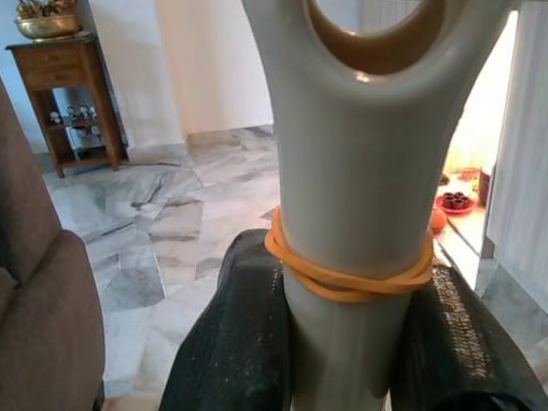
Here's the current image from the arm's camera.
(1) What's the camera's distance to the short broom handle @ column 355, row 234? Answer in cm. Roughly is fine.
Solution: Depth: 6 centimeters.
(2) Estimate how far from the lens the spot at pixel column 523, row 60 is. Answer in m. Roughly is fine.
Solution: I'd estimate 1.09 meters.
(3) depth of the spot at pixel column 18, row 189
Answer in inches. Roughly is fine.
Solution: The camera is 34 inches from the spot at pixel column 18, row 189.
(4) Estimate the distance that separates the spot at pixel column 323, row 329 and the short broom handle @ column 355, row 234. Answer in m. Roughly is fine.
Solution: It comes to 0.02 meters.
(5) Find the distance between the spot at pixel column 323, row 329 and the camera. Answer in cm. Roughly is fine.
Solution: Maybe 7 centimeters.
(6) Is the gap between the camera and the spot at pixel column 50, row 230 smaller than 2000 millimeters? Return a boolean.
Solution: true
